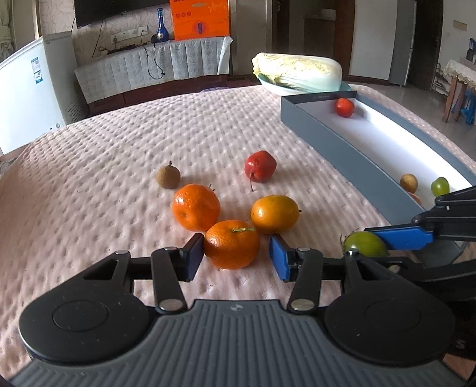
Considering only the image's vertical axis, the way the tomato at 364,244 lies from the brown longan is down.
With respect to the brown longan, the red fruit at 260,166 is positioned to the right in the frame.
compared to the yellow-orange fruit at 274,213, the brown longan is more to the left in this shot.
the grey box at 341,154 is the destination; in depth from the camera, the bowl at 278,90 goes closer
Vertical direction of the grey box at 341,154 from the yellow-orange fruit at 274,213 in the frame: up
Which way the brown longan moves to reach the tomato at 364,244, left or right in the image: right.
